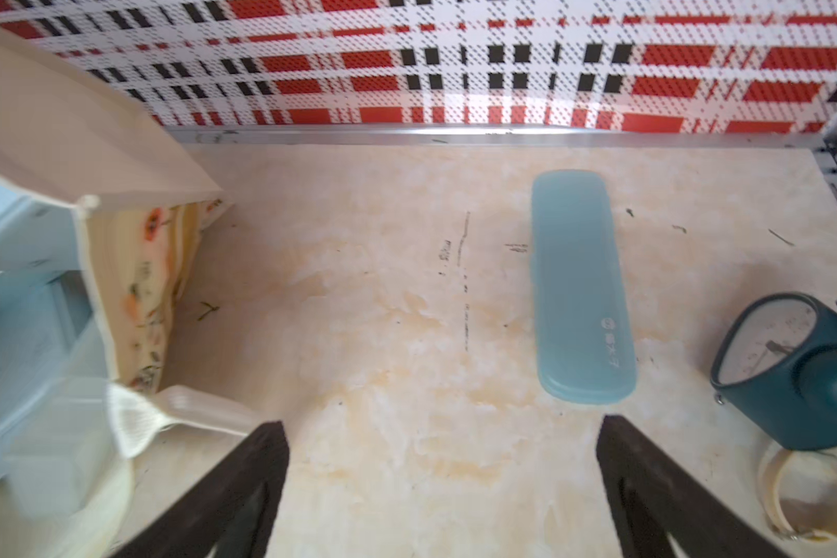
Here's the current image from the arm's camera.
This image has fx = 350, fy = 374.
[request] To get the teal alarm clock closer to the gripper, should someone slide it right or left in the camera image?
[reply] Left.
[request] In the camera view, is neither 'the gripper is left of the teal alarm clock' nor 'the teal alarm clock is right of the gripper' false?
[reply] Yes.
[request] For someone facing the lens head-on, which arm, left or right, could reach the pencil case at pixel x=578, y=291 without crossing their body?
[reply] Left.
